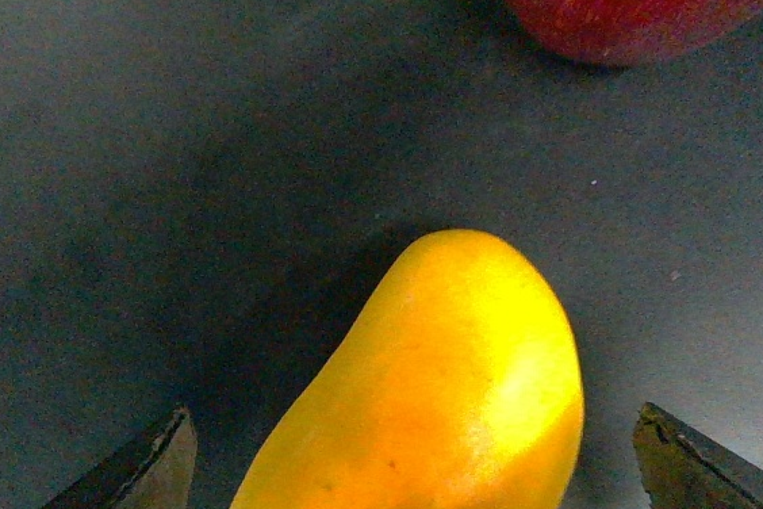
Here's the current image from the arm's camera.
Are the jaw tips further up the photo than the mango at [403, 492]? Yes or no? Yes.
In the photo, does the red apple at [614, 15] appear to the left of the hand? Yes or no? no
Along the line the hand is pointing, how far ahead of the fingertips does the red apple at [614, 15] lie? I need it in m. That'd be 0.042 meters.
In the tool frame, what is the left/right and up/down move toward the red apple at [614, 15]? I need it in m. It's 0.042 meters right and 0.065 meters up in the gripper's frame.
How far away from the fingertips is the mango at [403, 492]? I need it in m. 0.013 meters.
